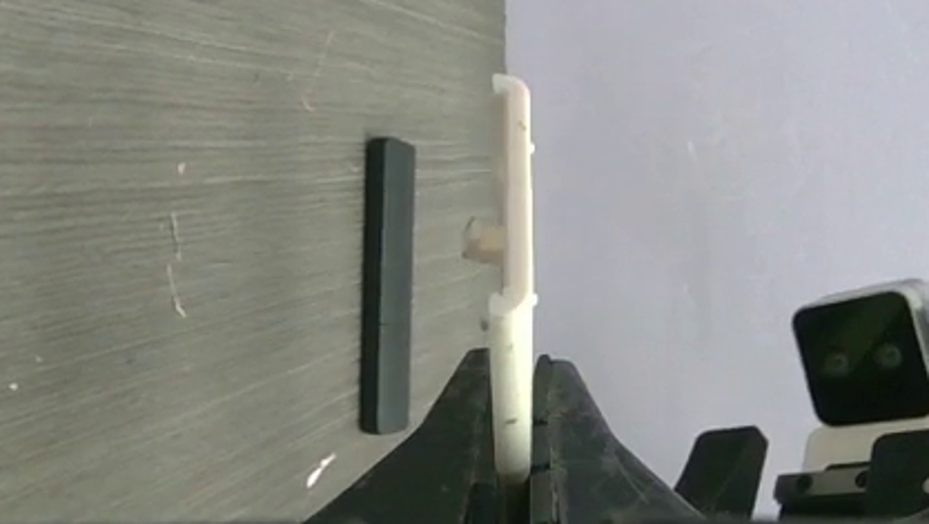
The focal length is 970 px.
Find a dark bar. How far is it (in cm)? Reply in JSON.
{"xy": [388, 154], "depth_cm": 49.3}
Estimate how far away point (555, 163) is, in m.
0.724
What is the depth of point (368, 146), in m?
0.492
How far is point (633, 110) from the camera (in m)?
0.706
